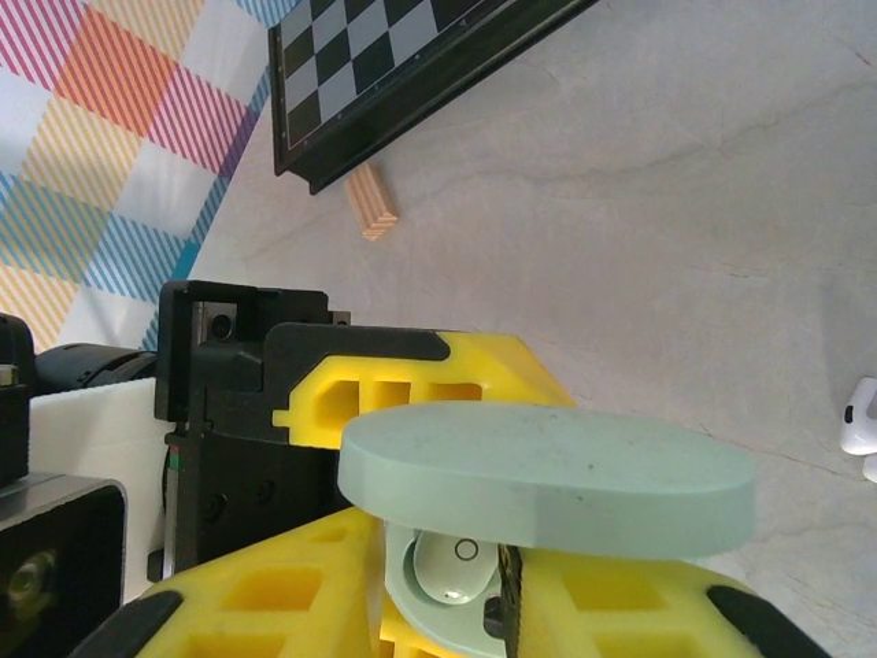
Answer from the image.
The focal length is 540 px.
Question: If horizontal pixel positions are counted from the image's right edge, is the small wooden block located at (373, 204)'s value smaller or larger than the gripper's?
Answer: larger

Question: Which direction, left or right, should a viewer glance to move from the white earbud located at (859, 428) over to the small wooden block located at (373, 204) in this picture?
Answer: left

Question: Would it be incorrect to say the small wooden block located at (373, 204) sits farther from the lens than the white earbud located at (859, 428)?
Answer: no

